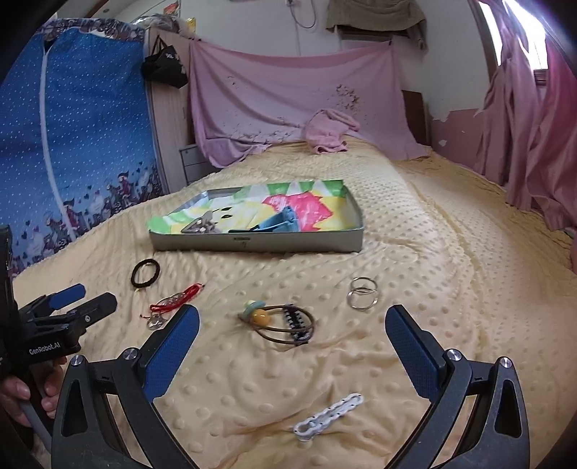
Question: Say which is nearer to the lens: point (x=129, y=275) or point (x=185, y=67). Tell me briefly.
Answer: Pretty sure it's point (x=129, y=275).

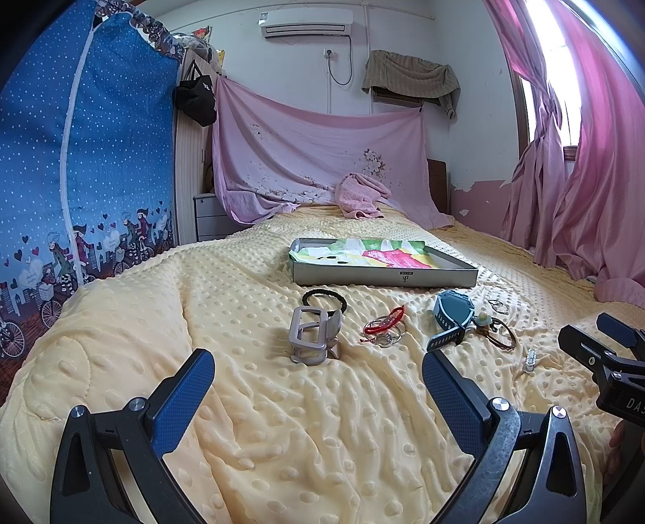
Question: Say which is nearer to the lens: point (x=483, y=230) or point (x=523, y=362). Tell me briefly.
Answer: Pretty sure it's point (x=523, y=362).

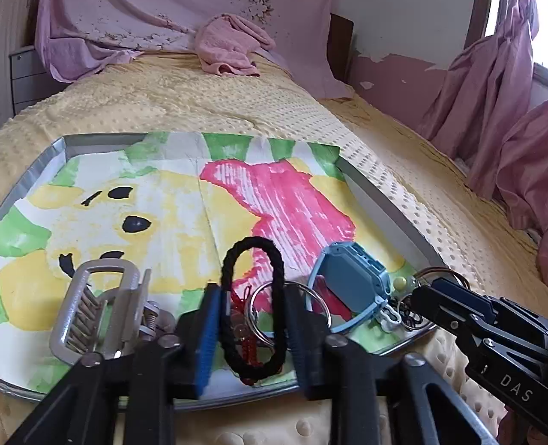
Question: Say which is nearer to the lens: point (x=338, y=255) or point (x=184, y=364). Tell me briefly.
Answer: Pretty sure it's point (x=184, y=364).

